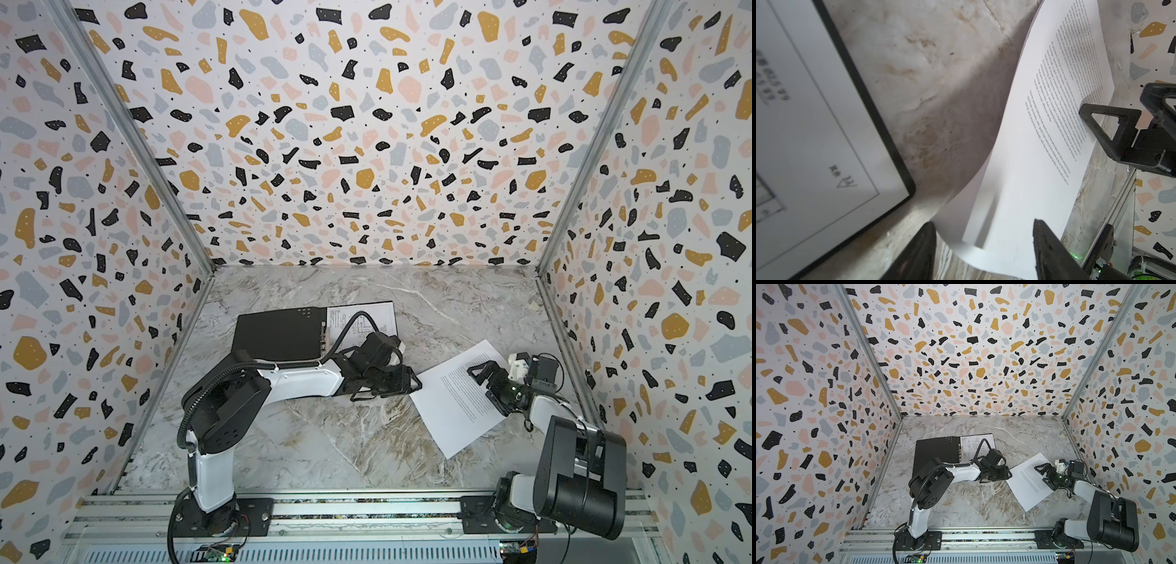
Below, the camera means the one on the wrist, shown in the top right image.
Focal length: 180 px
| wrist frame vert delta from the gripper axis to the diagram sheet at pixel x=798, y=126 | Up 5.6 centimetres. |
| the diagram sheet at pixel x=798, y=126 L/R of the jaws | Left. |
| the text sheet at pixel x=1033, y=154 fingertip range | 9.9 centimetres. |
